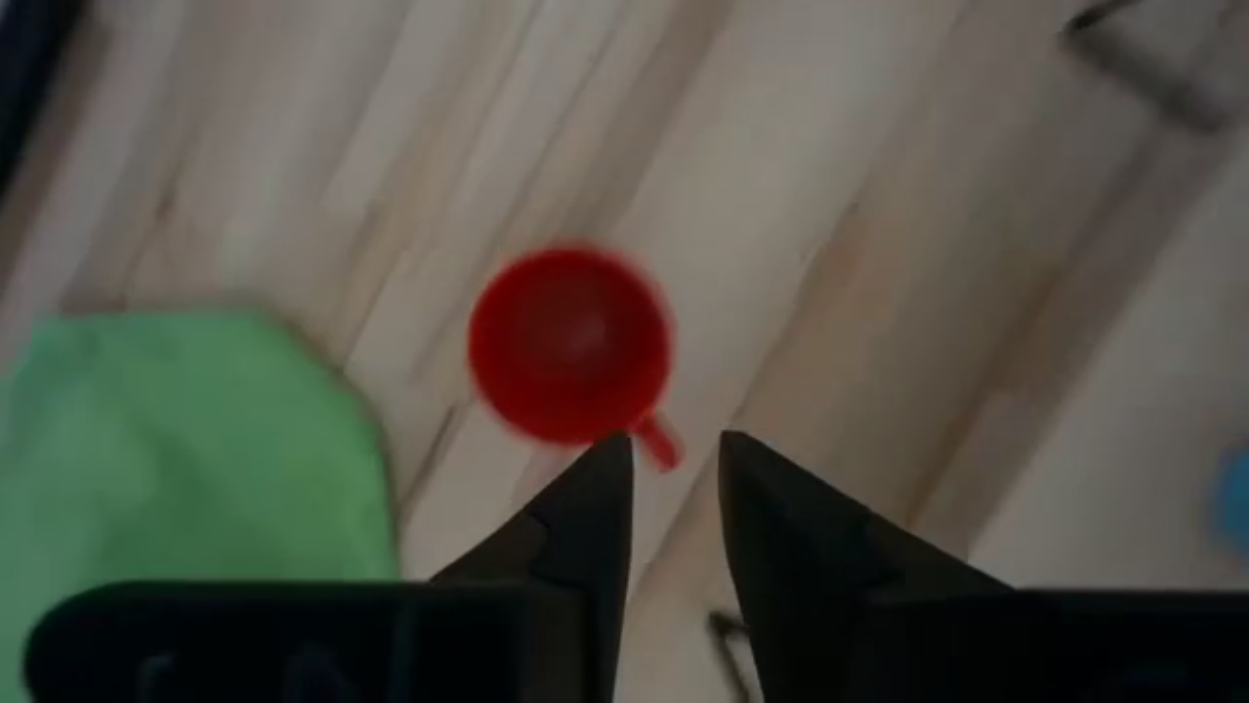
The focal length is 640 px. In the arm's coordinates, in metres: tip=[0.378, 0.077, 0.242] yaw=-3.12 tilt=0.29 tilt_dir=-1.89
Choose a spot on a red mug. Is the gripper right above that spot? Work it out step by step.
Red mug: at (570, 330)
Spot straight below the gripper: (606, 356)
Offset right in the image ≈ -0.020 m
Offset up in the image ≈ 0.015 m
Image right, in the arm's axes = (cos(yaw), sin(yaw)) = (cos(-3.12), sin(-3.12)) = (-1.000, -0.022)
Image up, in the arm's axes = (-sin(yaw), cos(yaw)) = (0.022, -1.000)
Move = offset right × image right + offset up × image up = -0.020 × (-1.000, -0.022) + 0.015 × (0.022, -1.000) = (0.020, -0.015) m
Goal = tip + move = (0.378, 0.077) + (0.020, -0.015) = (0.398, 0.062) m
Distance to move = √(0.020² + (-0.015)²) = 0.025 m
Lined up (within 0.02 m)? 0.025 ≥ 0.02, so no
